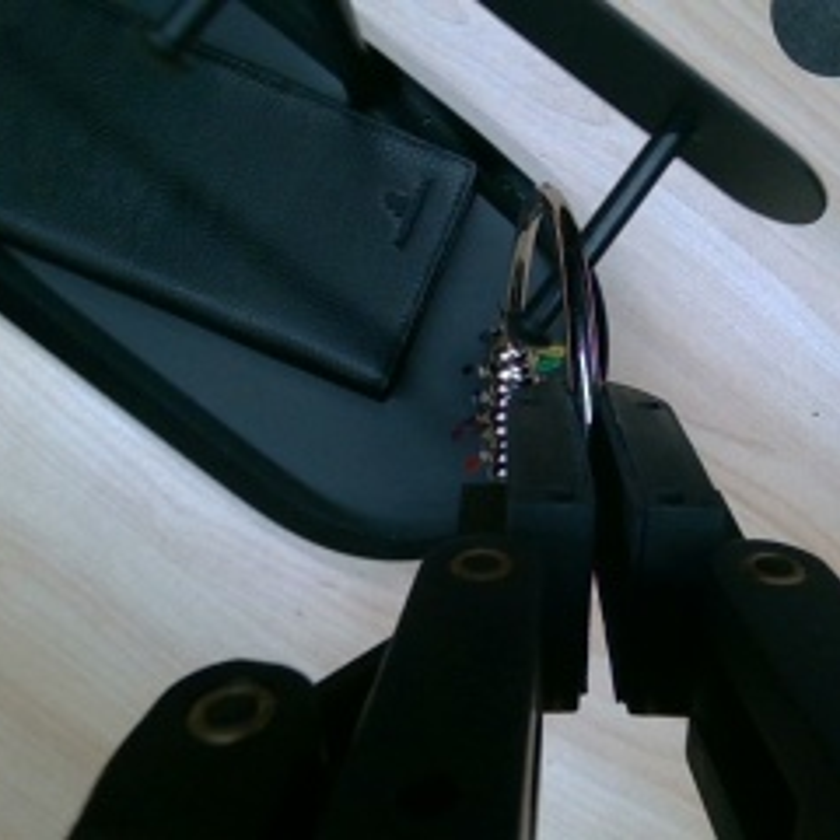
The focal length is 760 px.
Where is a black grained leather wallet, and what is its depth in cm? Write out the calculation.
Location: (236, 201)
Edge pixels: (139, 293), (240, 63)
Size in pixels = √((240 - 139)² + (293 - 63)²) = 251 px
Physical size ≈ 9.2 cm
Distance from the camera = focal length · physical size / size in pixels = 760 · 9.2 / 251 = 27.9 cm
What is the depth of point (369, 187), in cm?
27.6
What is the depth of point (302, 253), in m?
0.277
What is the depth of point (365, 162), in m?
0.276
